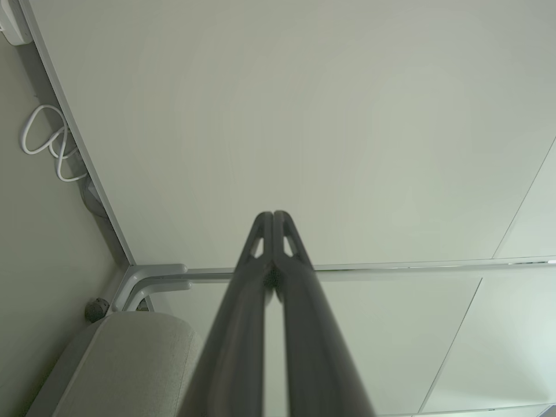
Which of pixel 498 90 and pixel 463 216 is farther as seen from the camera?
pixel 463 216

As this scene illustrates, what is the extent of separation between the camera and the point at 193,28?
1.833 feet

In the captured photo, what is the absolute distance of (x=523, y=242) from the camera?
89.0cm

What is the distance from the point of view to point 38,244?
64.9 cm

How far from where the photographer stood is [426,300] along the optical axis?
0.999 m

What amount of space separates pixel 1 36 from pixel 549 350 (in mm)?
2110

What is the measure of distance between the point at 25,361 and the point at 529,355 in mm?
1794

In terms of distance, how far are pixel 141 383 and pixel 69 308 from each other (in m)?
0.334

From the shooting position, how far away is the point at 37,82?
64.9 cm

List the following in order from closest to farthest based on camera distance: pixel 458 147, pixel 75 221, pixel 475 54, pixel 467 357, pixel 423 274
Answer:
pixel 475 54
pixel 458 147
pixel 75 221
pixel 423 274
pixel 467 357

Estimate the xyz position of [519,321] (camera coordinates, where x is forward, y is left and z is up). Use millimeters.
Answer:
(1061, -930, -437)

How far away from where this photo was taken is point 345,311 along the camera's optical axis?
1.046 metres

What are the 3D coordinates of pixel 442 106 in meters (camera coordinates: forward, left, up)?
(0.649, -0.386, 0.239)

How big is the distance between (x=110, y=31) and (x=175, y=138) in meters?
0.248

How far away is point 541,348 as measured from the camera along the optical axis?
3.861 ft

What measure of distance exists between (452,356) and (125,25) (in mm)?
1590

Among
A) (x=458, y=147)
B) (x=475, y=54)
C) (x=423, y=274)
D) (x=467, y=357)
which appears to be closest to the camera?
(x=475, y=54)

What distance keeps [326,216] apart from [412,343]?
2.394 feet

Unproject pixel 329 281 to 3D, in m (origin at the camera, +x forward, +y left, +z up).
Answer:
(0.952, -0.173, -0.243)

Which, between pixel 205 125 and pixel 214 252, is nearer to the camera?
pixel 205 125

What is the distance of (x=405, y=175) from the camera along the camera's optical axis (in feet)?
2.468

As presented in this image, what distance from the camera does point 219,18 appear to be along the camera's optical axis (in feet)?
1.803
